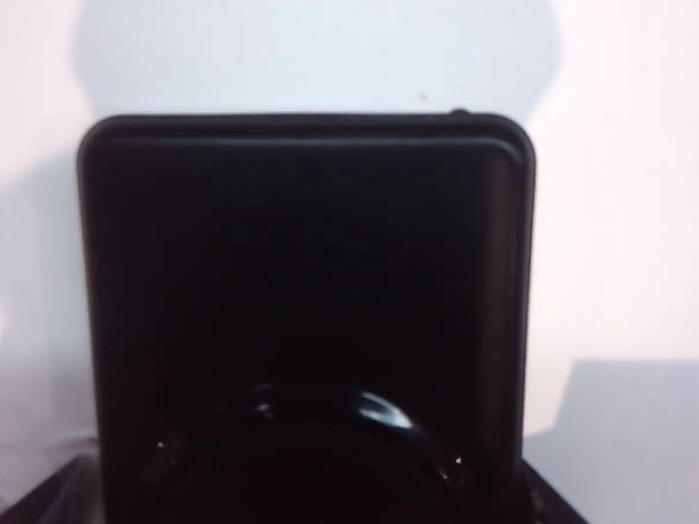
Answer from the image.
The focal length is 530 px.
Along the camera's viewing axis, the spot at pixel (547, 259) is 98 mm out.
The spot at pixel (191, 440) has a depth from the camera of 83 mm.
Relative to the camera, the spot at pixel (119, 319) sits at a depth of 84 mm.
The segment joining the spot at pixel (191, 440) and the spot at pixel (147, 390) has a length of 11 mm.
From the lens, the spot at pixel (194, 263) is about 84 mm away.
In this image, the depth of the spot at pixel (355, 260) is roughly 85 mm.
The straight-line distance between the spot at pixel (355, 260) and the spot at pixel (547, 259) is 38 mm.
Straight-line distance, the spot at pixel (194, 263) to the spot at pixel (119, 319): 14 mm.
